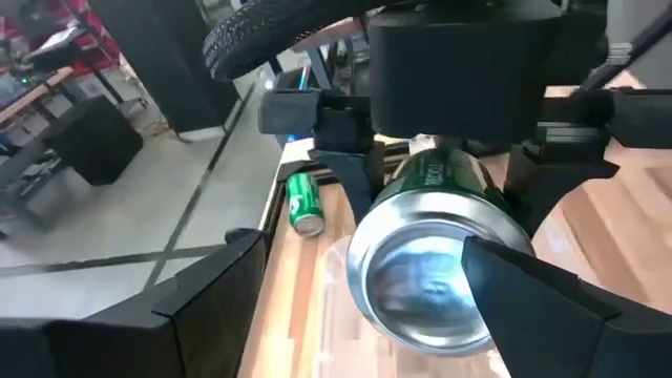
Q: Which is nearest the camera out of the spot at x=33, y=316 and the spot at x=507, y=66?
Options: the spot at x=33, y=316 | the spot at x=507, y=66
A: the spot at x=507, y=66
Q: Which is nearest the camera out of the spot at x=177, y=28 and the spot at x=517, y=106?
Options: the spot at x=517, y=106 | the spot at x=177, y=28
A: the spot at x=517, y=106
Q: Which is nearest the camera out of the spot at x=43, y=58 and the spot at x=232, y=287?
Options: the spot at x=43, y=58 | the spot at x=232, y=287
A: the spot at x=232, y=287
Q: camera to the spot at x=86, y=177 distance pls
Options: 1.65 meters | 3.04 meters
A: 3.04 meters
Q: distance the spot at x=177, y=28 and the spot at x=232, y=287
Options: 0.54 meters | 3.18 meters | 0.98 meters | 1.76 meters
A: 3.18 meters
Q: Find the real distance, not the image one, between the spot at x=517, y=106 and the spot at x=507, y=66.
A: 0.01 meters.
